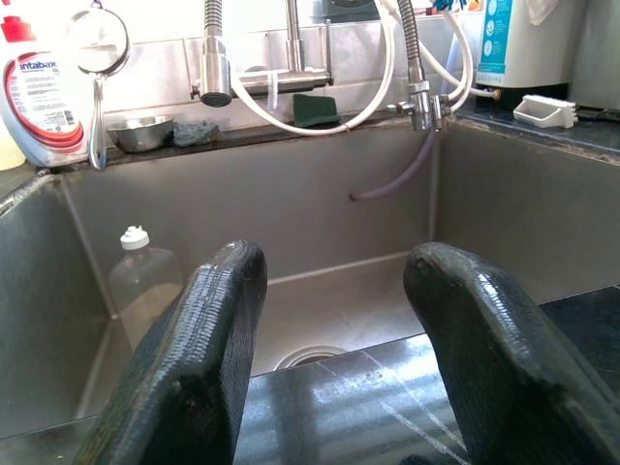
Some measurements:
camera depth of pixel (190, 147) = 49.4 cm.
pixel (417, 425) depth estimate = 9.4 cm.
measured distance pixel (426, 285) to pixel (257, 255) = 4.0 cm.
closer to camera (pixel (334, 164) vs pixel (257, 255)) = Pixel (257, 255).
